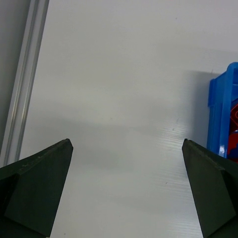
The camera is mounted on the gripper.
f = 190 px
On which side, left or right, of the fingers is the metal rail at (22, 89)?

left

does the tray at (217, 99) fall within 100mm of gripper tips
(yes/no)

no

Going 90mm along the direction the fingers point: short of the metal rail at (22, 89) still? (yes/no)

yes

